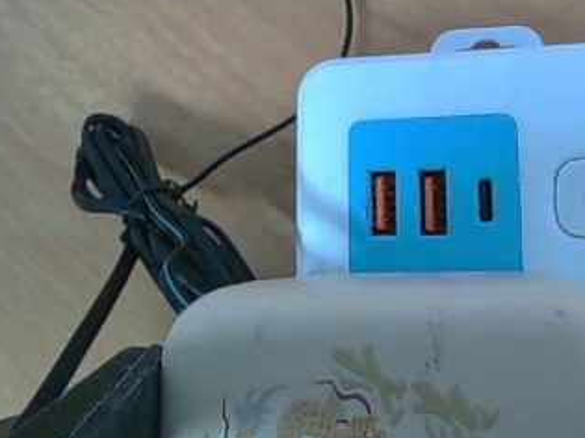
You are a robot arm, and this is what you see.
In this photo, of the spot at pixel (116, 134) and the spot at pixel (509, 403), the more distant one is the spot at pixel (116, 134).
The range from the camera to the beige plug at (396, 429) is 8.3cm.
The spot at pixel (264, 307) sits 9.0cm from the camera.
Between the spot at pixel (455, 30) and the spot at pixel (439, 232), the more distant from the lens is the spot at pixel (455, 30).
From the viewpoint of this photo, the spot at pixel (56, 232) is 20.1cm away.
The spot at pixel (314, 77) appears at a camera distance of 15.1cm.
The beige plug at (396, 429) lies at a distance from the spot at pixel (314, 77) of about 8.7cm.
